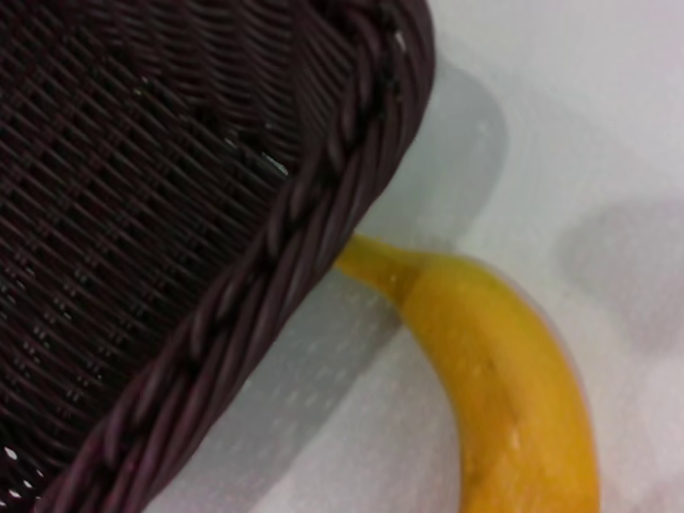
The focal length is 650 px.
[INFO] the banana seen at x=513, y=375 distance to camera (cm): 17
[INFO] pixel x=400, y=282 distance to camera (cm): 20
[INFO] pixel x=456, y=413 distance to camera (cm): 18
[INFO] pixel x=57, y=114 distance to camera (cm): 23
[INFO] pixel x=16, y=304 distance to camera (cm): 22
